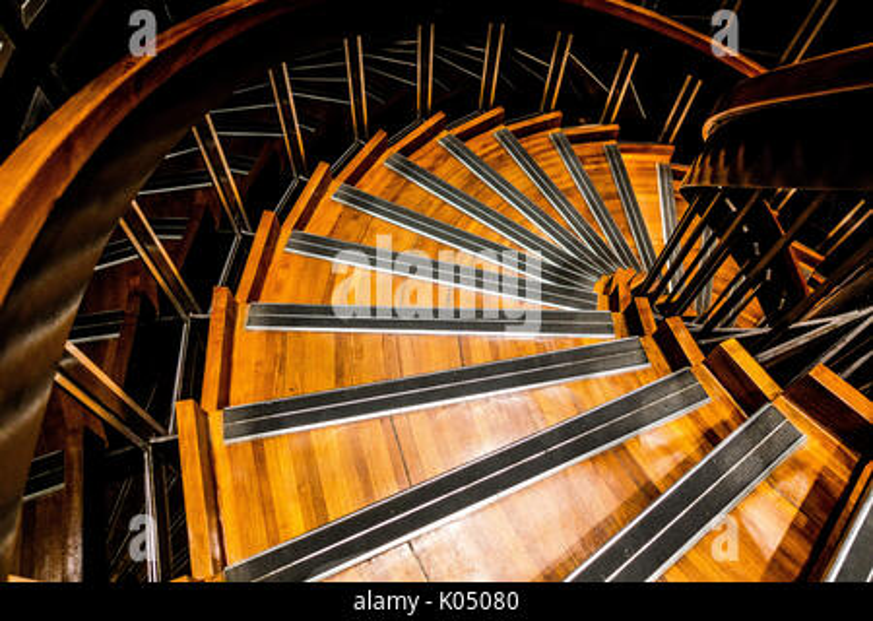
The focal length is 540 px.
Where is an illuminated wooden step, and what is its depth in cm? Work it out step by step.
Location: (470, 484)
Endpoints: (233, 581), (699, 387)
Size in pixels = √((699 - 233)² + (581 - 387)²) = 505 px
Actual size ≈ 95.0 cm
Depth = focal length · actual size / size in pixels = 540 · 95.0 / 505 = 101.6 cm
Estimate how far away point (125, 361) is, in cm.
140.3
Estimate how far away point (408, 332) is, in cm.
134.7
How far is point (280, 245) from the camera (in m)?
1.52
